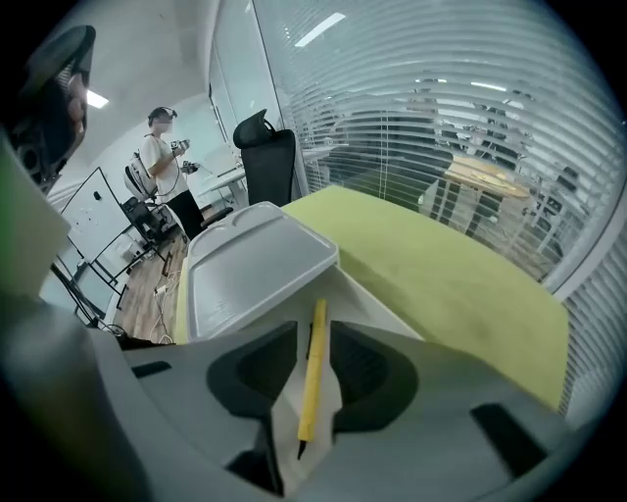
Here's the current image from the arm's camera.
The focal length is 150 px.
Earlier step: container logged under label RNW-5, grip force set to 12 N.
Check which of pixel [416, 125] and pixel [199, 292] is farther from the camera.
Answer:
pixel [416, 125]
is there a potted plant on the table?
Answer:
No, there's no potted plant on the table.
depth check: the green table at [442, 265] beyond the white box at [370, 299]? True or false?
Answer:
true
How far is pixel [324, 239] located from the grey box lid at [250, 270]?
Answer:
10.4 centimetres
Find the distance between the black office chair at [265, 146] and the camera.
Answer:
68.1 centimetres
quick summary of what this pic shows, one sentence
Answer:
A gripper's view of a yellow pen-like stick with a dark tip between its jaws, over a whitish box with its lid askew on a yellow-green table, in an office with blinds and a person standing in the background.
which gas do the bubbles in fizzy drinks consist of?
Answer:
The bubbles in fizzy drinks are carbon dioxide.
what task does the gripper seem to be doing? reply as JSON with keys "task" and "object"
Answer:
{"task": "moving an object into or out of an open box", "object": "yellow pen-like stick with a dark tip"}
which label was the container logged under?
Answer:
The container was logged under label RNW-5.
